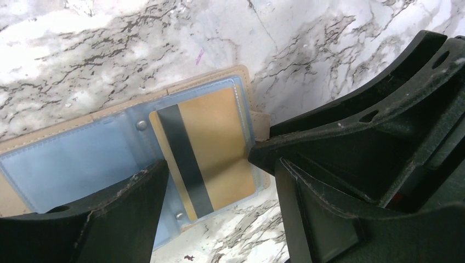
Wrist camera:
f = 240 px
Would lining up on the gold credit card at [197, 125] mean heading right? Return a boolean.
False
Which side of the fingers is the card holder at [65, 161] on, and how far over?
8.5 cm left.
